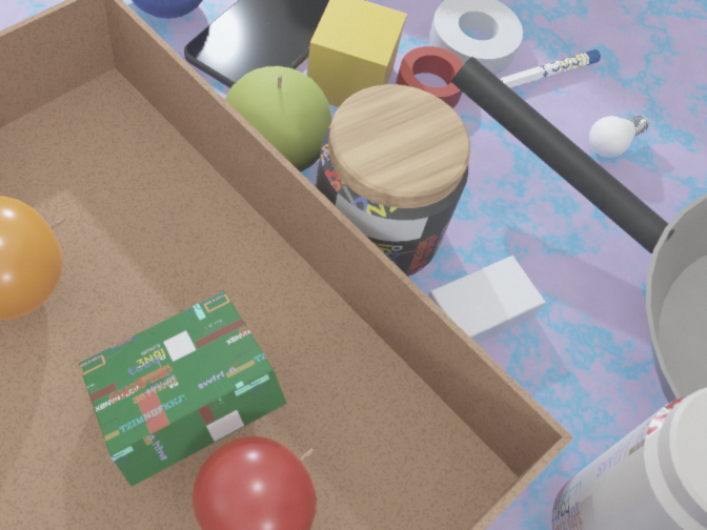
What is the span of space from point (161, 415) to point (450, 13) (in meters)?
0.396

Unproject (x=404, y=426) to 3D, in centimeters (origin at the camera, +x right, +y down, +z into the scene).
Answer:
(3.0, 9.4, 47.8)

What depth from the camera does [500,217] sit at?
1.863 feet

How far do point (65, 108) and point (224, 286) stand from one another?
6.98 inches

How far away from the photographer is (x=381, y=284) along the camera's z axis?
1.525 feet

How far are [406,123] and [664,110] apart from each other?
27.3cm

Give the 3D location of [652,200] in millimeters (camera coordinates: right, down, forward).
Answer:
(215, -47, 594)

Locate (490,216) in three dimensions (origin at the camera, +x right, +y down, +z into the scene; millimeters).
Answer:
(95, -34, 567)

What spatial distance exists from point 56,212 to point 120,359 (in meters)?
0.133

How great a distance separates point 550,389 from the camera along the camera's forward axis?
0.506 meters

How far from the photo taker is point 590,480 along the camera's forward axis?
0.415 metres

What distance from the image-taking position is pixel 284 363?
0.488 metres

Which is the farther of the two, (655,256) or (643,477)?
(655,256)

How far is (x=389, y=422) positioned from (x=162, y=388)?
137 millimetres

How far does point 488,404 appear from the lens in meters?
0.449

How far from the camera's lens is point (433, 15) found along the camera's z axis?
661mm

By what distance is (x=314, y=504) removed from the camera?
406 mm

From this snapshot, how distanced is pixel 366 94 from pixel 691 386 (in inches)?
10.70

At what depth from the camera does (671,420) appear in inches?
13.74
